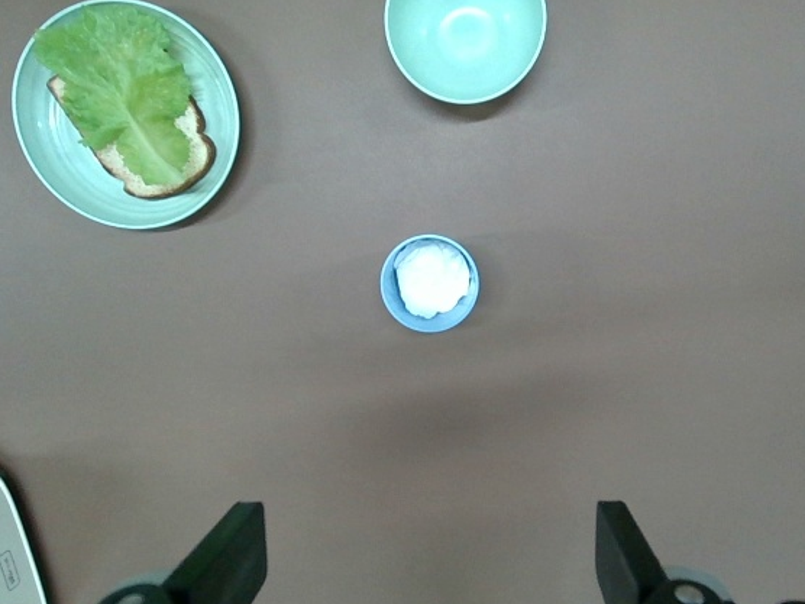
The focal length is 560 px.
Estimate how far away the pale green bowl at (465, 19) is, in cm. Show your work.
True span ≈ 13.5 cm
Opposite edges: (385, 26), (545, 26)
Apparent span = 545 - 385 = 160 px
Depth = focal length × true span / apparent span = 560 × 13.5 / 160 = 47.2 cm
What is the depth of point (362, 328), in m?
0.56
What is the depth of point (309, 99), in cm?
52.0
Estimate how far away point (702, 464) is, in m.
0.59
